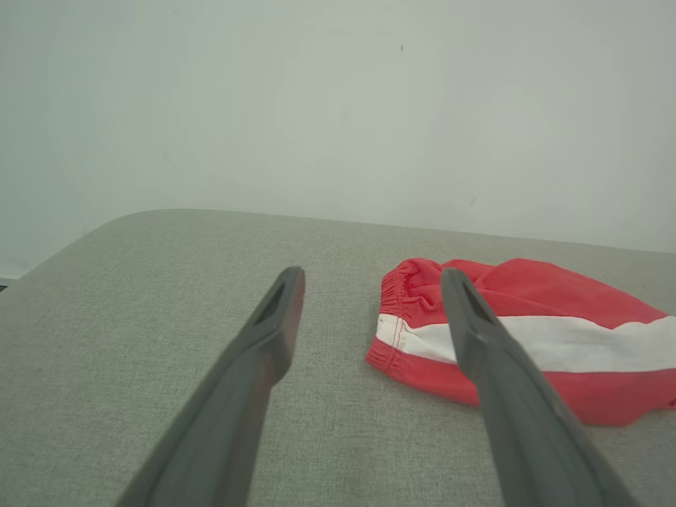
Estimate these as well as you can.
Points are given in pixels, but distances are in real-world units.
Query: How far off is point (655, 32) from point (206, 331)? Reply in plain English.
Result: The Euclidean distance from point (206, 331) to point (655, 32) measures 81.8 cm.
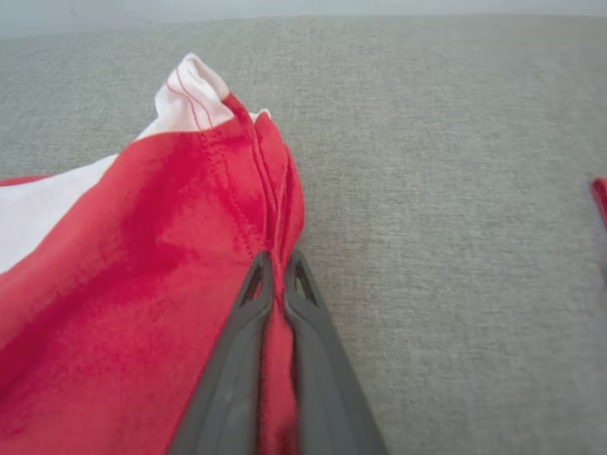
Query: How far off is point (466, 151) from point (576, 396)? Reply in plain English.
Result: The Euclidean distance from point (576, 396) to point (466, 151) measures 10.3 cm.
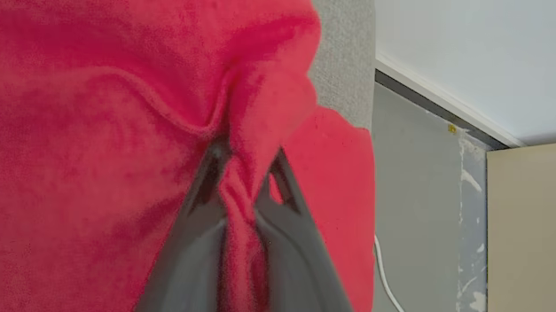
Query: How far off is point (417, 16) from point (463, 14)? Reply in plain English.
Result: The Euclidean distance from point (463, 14) to point (417, 16) measures 6.3 cm.
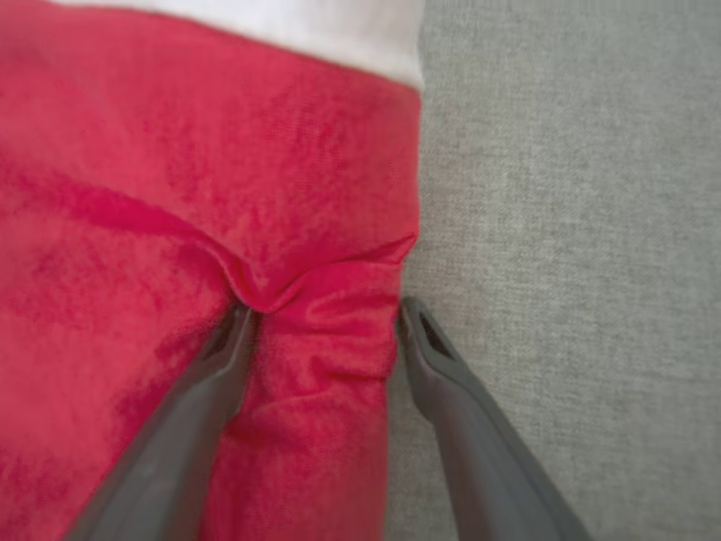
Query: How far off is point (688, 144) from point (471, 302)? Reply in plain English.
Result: The Euclidean distance from point (471, 302) to point (688, 144) measures 8.0 cm.
